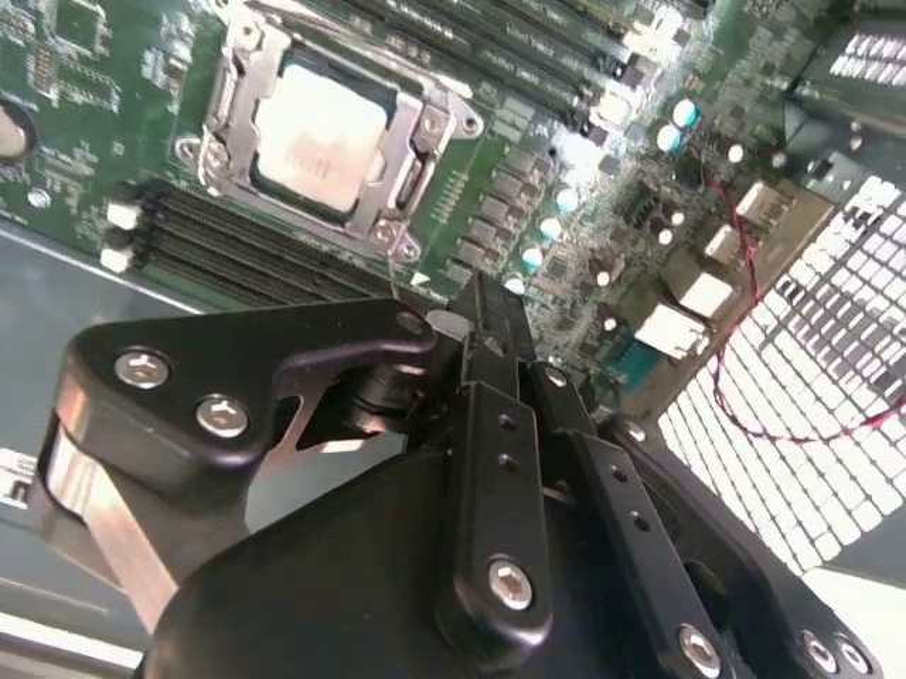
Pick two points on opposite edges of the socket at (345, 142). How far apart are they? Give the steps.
Physical size ≈ 8.4 cm
Opposite edges: (217, 81), (430, 182)
Size in the image = √((430 - 217)² + (182 - 81)²) = 236 px
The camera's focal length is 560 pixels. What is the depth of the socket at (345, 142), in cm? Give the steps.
Distance = focal length · physical size / size in the image = 560 · 8.4 / 236 = 19.9 cm
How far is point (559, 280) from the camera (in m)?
0.24
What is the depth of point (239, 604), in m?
0.05
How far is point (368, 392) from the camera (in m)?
0.11
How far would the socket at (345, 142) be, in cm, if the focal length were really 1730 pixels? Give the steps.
Distance = focal length · physical size / size in the image = 1730 · 8.4 / 236 = 61.6 cm
